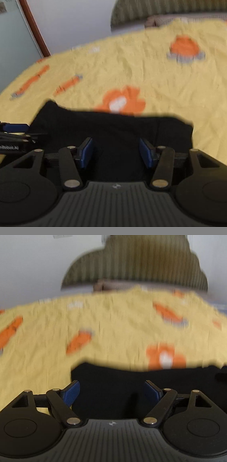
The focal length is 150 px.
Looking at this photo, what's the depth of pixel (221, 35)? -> 34.5 cm
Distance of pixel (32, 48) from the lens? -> 125.0 cm
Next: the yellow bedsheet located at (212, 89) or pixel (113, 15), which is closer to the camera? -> the yellow bedsheet located at (212, 89)
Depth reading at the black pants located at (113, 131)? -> 18.9 cm
